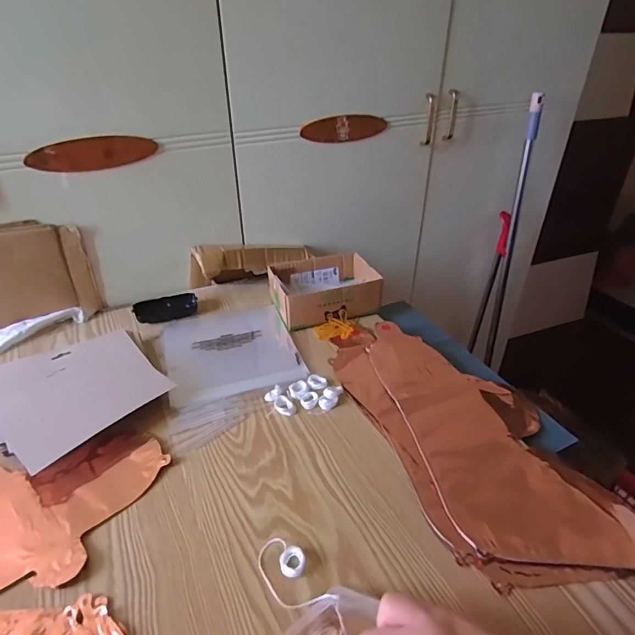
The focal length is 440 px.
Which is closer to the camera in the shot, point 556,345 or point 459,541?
point 459,541

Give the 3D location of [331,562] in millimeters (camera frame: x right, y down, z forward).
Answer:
(14, 246, 439)

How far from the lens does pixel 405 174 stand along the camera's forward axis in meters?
1.03

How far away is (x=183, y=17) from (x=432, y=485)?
75.8 centimetres

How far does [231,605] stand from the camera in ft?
1.33

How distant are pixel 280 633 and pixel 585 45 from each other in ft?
4.29

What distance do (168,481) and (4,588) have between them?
0.17 m

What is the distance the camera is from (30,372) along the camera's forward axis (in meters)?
0.63

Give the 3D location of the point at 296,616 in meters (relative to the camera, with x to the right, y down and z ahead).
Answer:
(-0.019, 0.272, 0.398)

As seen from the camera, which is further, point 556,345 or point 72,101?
point 556,345

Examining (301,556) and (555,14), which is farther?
(555,14)

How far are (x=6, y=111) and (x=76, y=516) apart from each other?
1.908ft

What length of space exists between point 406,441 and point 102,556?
14.25 inches

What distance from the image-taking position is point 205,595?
414 mm

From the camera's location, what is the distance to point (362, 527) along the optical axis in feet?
1.54

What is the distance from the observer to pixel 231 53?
0.76 m

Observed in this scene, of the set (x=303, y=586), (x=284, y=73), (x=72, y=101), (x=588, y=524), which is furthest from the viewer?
(x=284, y=73)

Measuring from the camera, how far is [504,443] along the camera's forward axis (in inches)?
22.38

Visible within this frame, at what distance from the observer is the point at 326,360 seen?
0.69m

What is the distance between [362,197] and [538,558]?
0.85 meters

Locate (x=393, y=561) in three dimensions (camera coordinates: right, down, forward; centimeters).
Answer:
(7.7, 24.6, 44.1)

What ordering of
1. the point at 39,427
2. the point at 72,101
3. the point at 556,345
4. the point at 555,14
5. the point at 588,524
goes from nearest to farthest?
1. the point at 588,524
2. the point at 39,427
3. the point at 72,101
4. the point at 555,14
5. the point at 556,345

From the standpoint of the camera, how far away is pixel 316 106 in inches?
34.16
